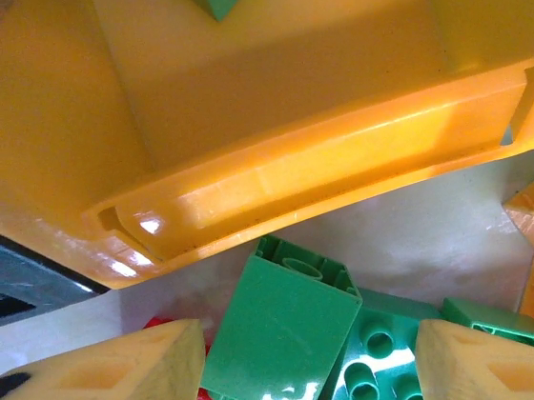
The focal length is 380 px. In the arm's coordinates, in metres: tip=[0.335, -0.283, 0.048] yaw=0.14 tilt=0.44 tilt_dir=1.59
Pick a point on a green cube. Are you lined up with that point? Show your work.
Green cube: at (372, 389)
Where the gripper would land: (309, 312)
Error right in the picture ~ 0.020 m
Error up in the picture ~ -0.028 m
Picture right, in the arm's axes = (cos(yaw), sin(yaw)) = (cos(0.14), sin(0.14)) = (0.990, 0.140)
Picture up, in the arm's axes = (-sin(yaw), cos(yaw)) = (-0.140, 0.990)
Move = error right * picture right + error up * picture up = 0.020 * (0.990, 0.140) + (-0.028) * (-0.140, 0.990) = (0.024, -0.025) m
New position = tip + move = (0.335, -0.283) + (0.024, -0.025) = (0.359, -0.308) m
Length of the move = sqrt(0.024**2 + (-0.025)**2) = 0.035 m
Lined up (within 0.02 m)? 0.035 >= 0.02, so no
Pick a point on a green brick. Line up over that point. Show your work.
Green brick: at (296, 302)
Where the gripper would land: (309, 312)
Error right in the picture ~ -0.004 m
Error up in the picture ~ 0.003 m
Picture right, in the arm's axes = (cos(yaw), sin(yaw)) = (cos(0.14), sin(0.14)) = (0.990, 0.140)
Picture up, in the arm's axes = (-sin(yaw), cos(yaw)) = (-0.140, 0.990)
Move = error right * picture right + error up * picture up = -0.004 * (0.990, 0.140) + 0.003 * (-0.140, 0.990) = (-0.004, 0.002) m
New position = tip + move = (0.335, -0.283) + (-0.004, 0.002) = (0.331, -0.281) m
Length of the move = sqrt((-0.004)**2 + 0.002**2) = 0.004 m
Lined up already (within 0.02 m)? 0.004 < 0.02, so yes
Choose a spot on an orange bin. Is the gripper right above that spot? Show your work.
Orange bin: at (170, 135)
Where the gripper would land: (309, 312)
Error right in the picture ~ -0.042 m
Error up in the picture ~ 0.046 m
Picture right, in the arm's axes = (cos(yaw), sin(yaw)) = (cos(0.14), sin(0.14)) = (0.990, 0.140)
Picture up, in the arm's axes = (-sin(yaw), cos(yaw)) = (-0.140, 0.990)
Move = error right * picture right + error up * picture up = -0.042 * (0.990, 0.140) + 0.046 * (-0.140, 0.990) = (-0.048, 0.040) m
New position = tip + move = (0.335, -0.283) + (-0.048, 0.040) = (0.287, -0.243) m
Length of the move = sqrt((-0.048)**2 + 0.040**2) = 0.062 m
Lined up (within 0.02 m)? 0.062 >= 0.02, so no
